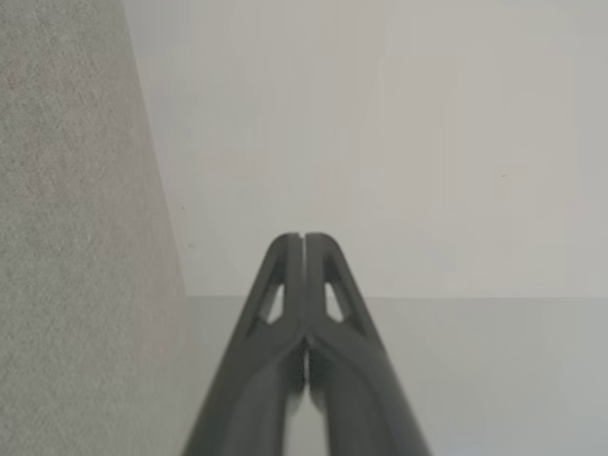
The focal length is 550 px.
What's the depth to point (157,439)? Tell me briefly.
Estimated at 0.437 m.
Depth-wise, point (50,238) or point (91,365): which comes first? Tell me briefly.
Point (50,238).
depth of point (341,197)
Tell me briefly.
Around 0.709 m.
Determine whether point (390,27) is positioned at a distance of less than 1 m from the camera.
Yep
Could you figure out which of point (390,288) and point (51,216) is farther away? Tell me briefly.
Point (390,288), I'd say.
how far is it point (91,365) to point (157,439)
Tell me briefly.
roughly 0.151 m
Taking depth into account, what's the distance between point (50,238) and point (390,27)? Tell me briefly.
0.421 m
